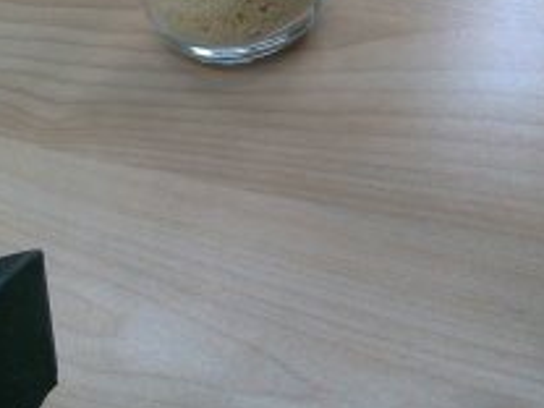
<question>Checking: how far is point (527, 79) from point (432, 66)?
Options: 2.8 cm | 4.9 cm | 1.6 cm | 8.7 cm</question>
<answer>2.8 cm</answer>
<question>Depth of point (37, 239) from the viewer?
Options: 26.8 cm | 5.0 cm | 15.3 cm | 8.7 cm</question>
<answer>15.3 cm</answer>
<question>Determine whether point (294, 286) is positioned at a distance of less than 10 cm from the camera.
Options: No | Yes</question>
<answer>No</answer>
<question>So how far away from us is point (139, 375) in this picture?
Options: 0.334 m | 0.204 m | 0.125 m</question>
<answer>0.125 m</answer>
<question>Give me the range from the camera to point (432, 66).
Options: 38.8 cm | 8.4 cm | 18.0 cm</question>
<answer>18.0 cm</answer>
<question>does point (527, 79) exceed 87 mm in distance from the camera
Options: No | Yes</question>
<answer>Yes</answer>
